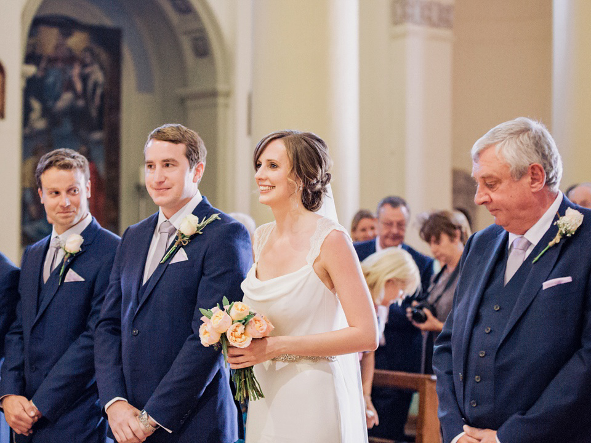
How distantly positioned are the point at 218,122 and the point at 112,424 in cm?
960

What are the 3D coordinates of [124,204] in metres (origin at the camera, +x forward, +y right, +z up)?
(13.48, -2.85, 0.28)

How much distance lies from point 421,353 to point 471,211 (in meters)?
8.68

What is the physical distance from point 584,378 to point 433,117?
9.38 m

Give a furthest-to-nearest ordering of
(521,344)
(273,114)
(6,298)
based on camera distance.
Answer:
1. (273,114)
2. (6,298)
3. (521,344)

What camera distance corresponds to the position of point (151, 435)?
3.44m

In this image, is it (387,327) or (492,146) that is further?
(387,327)

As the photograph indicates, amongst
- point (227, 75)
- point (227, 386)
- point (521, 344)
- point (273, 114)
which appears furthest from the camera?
point (227, 75)

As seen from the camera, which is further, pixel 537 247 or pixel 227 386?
pixel 227 386

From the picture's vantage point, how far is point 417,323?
515 centimetres

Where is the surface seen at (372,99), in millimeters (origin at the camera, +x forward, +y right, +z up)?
(11891, 1137, 1789)

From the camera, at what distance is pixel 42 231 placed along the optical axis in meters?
12.3

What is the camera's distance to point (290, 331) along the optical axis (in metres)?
3.22

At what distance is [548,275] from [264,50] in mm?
4501

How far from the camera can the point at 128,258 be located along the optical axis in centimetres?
371

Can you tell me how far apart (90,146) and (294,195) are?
415 inches

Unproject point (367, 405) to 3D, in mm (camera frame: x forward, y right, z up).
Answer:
(4617, 413, -1050)

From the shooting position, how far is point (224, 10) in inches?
489

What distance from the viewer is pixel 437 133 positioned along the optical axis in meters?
11.9

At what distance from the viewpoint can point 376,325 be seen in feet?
10.3

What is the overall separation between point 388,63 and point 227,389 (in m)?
8.92

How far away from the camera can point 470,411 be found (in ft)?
9.78
